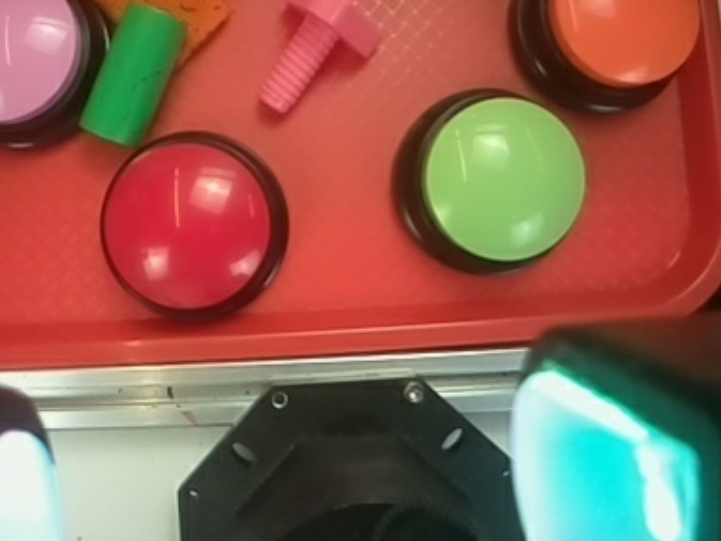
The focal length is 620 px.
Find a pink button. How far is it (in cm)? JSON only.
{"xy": [8, 46], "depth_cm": 26.7}
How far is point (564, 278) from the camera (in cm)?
29.3
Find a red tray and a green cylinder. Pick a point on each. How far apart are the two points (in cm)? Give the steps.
Red tray: at (290, 324), depth: about 28.9 cm
Green cylinder: at (134, 72), depth: about 26.9 cm
Difference across the image: about 13.2 cm
Depth difference = 28.9 - 26.9 = 2.0 cm
Distance = sqrt(difference across the image^2 + depth difference^2) = sqrt(13.2^2 + 2.0^2) = 13.4 cm
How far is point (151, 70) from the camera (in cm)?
27.1
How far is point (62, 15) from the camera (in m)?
0.27
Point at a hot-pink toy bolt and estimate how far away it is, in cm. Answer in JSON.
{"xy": [316, 42], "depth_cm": 27.6}
